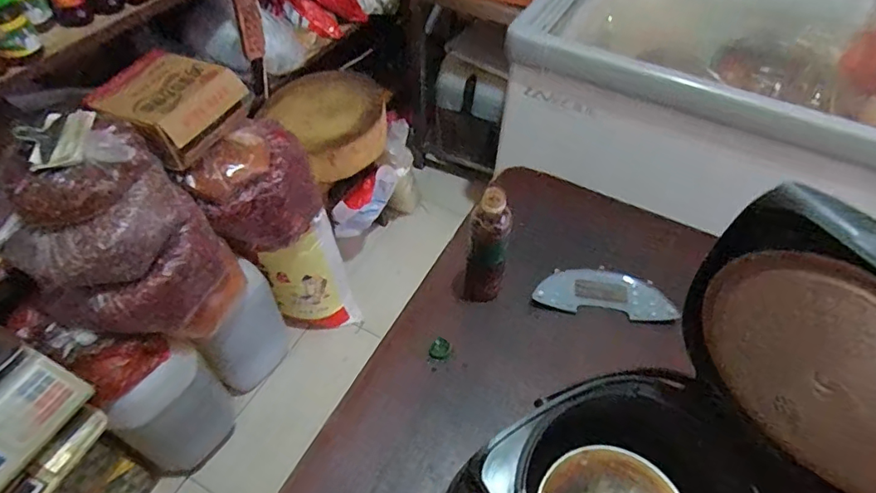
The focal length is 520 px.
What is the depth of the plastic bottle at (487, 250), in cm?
75.5
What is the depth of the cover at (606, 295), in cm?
83.6
